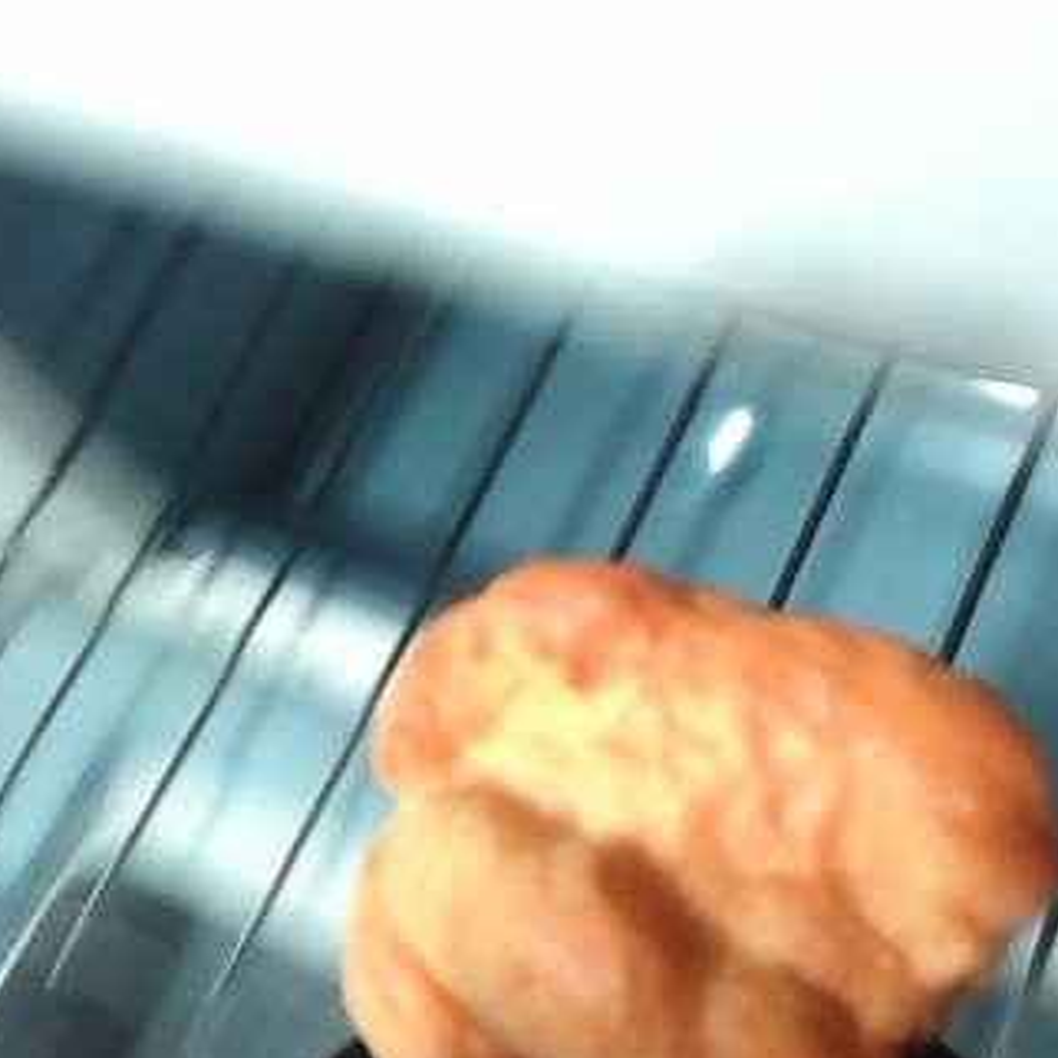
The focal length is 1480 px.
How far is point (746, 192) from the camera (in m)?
0.12
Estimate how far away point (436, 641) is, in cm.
12.9
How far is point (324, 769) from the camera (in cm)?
28.5
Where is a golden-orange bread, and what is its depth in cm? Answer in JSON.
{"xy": [848, 805], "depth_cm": 11.5}
